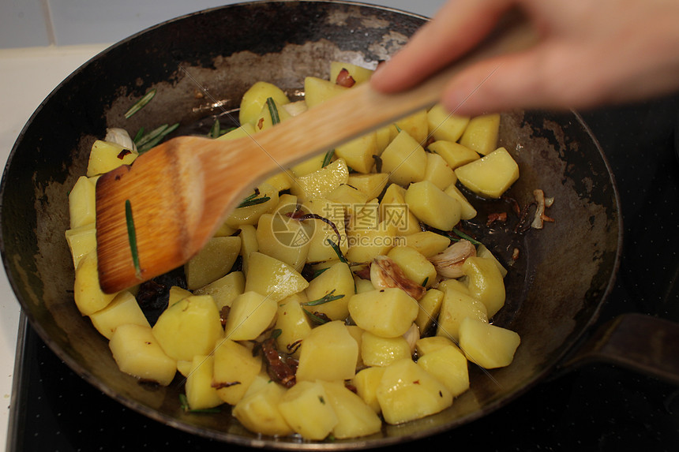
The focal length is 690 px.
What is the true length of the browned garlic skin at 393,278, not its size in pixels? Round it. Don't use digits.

Three centimetres

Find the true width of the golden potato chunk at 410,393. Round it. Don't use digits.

Three centimetres

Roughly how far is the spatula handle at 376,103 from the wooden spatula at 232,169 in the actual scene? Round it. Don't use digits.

Eight centimetres

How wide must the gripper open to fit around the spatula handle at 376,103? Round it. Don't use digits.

Two centimetres

